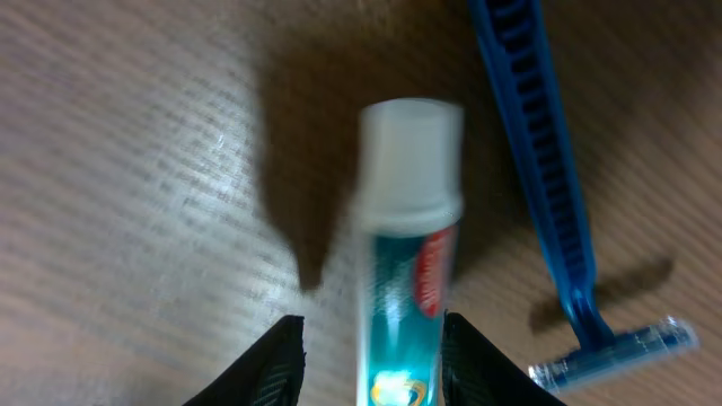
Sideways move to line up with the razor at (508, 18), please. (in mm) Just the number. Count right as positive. 29
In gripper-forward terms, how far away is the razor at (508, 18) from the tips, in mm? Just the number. 8
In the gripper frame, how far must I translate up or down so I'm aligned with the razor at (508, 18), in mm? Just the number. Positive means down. -73
